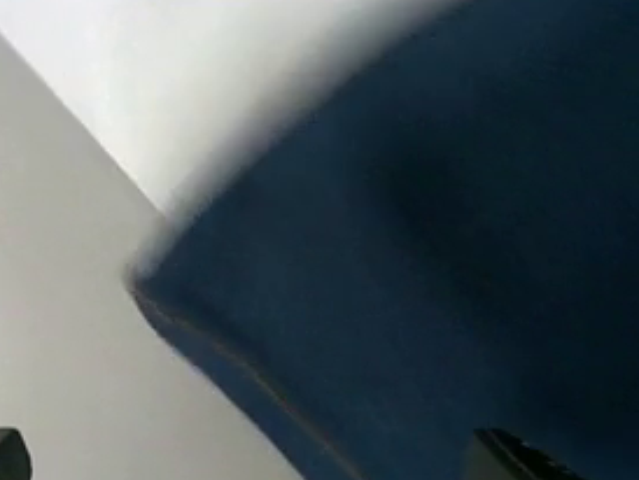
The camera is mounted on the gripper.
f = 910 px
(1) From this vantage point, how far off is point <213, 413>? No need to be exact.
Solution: Maybe 0.25 m.
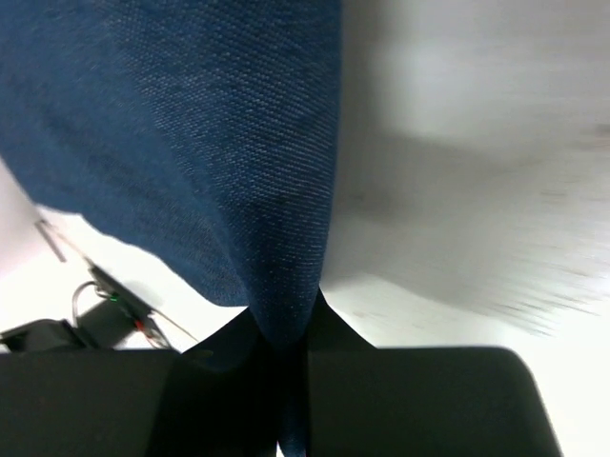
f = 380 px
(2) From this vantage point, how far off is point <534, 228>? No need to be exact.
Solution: Maybe 0.09 m.
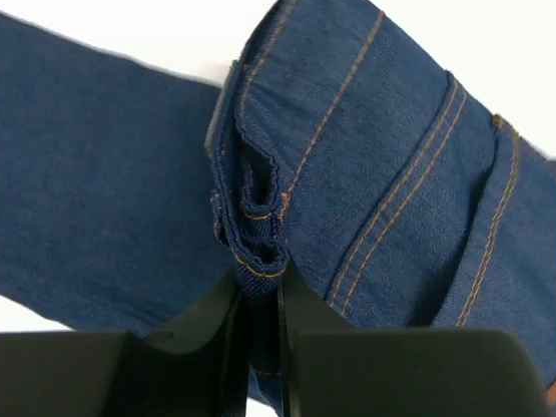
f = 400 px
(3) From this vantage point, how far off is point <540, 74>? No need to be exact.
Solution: Maybe 0.27 m.
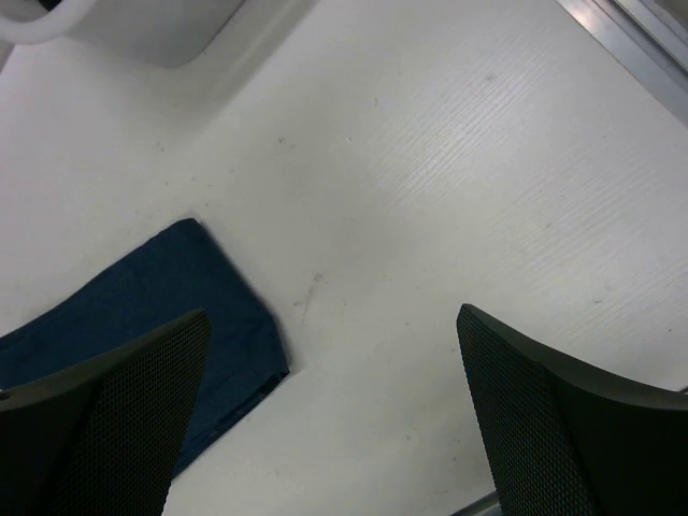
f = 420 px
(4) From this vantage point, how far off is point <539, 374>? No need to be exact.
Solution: Maybe 0.08 m.
